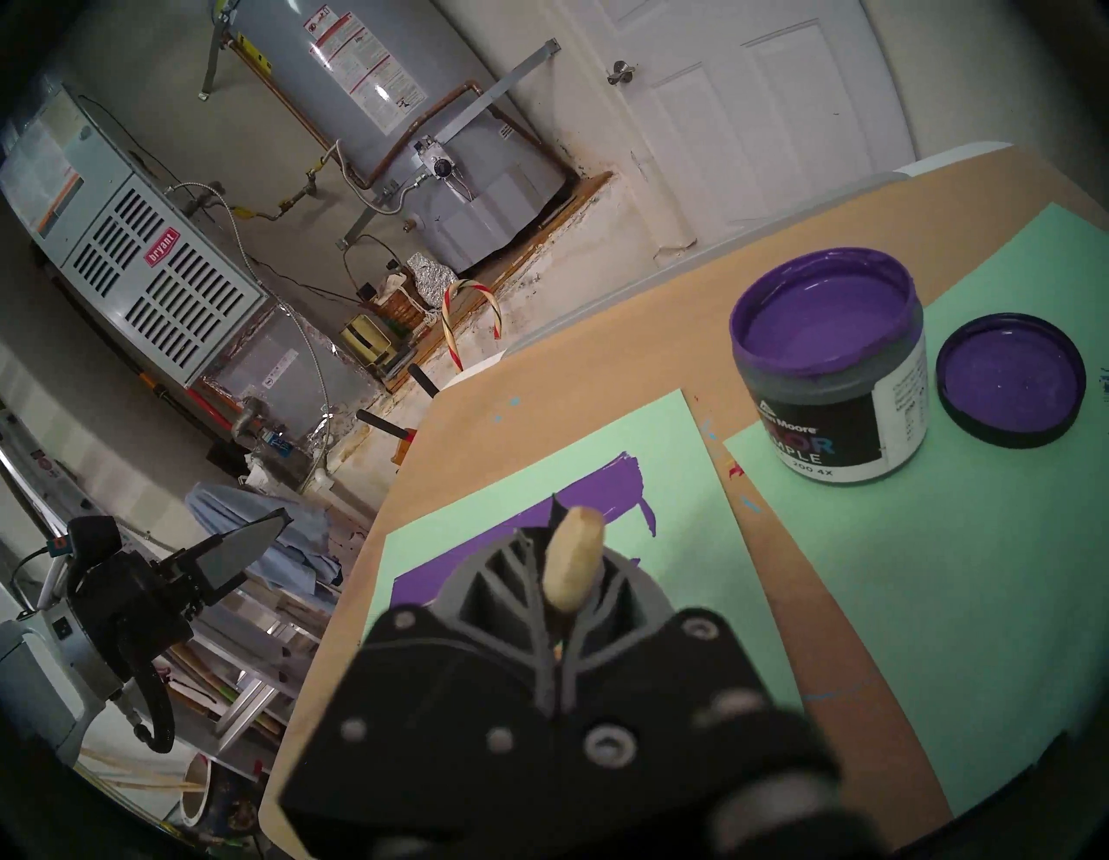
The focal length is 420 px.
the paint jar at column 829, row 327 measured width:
6.5 cm
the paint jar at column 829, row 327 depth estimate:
15.6 cm
